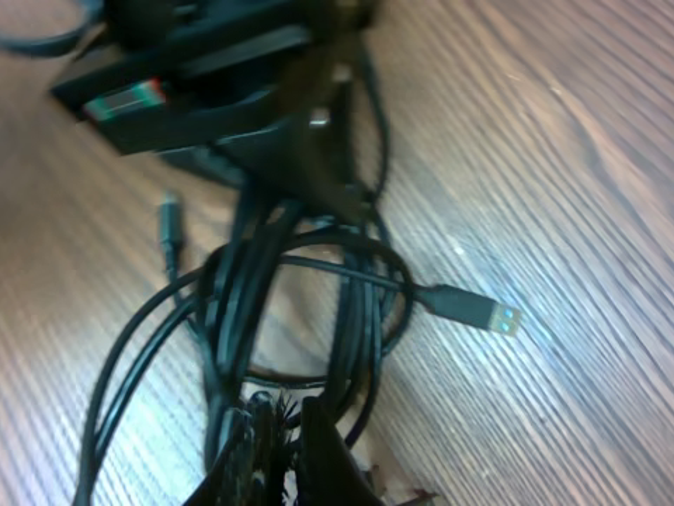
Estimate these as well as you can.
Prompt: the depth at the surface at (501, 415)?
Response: 206 mm.

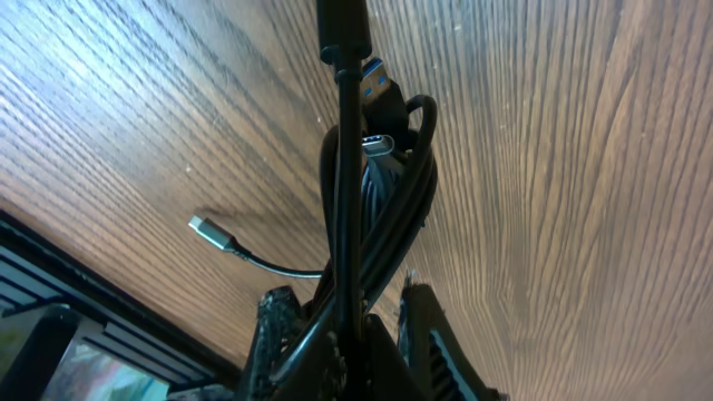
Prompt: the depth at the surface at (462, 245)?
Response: 275 mm.

